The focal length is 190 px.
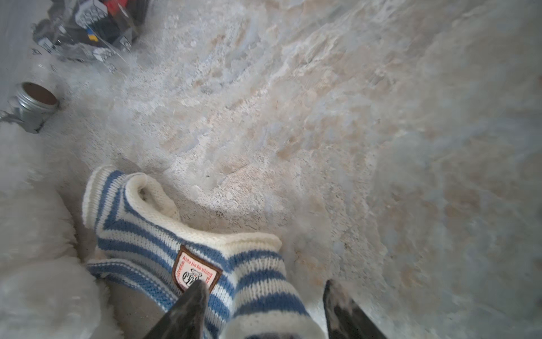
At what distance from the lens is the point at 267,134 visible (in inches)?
5.29

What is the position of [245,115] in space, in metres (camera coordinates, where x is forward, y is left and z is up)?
(0.139, 0.012, 0.046)

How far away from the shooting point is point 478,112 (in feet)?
0.330

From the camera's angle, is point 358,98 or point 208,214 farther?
point 208,214

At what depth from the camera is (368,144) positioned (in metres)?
0.115

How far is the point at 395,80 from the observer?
0.112 metres

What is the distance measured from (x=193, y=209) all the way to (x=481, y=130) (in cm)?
18.2

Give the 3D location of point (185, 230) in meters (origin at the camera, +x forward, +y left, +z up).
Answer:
(0.128, 0.050, -0.030)

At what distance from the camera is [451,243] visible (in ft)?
0.336

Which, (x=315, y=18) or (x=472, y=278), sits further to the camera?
(x=315, y=18)

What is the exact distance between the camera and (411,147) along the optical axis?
0.357 feet

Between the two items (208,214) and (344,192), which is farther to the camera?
(208,214)

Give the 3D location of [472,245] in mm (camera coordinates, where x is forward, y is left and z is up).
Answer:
(100, -111, -30)

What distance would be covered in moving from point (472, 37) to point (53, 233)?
0.311 meters

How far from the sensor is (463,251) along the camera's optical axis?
0.101 meters

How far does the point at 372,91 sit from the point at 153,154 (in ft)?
0.554

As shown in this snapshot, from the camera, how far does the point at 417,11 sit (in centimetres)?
11.0

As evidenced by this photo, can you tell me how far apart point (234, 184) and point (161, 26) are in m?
0.145

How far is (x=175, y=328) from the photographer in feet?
0.210

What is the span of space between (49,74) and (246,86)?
23.2cm

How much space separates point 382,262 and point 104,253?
0.664ft
